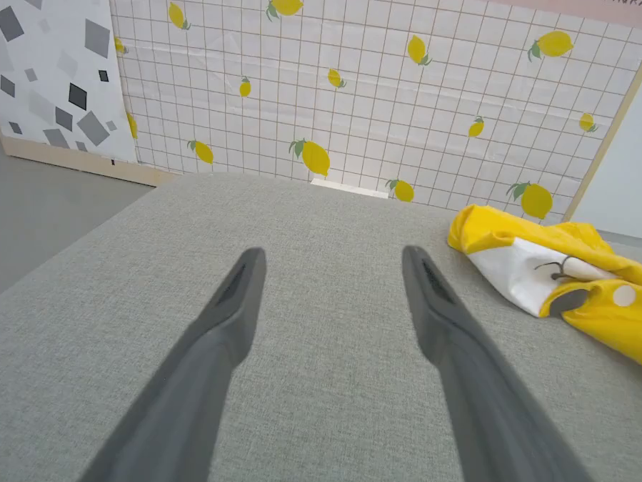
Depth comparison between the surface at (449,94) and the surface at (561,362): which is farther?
The surface at (449,94)
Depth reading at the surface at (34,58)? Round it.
97 cm
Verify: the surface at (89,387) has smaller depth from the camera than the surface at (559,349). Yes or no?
Yes
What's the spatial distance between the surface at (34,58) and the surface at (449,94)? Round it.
117 cm
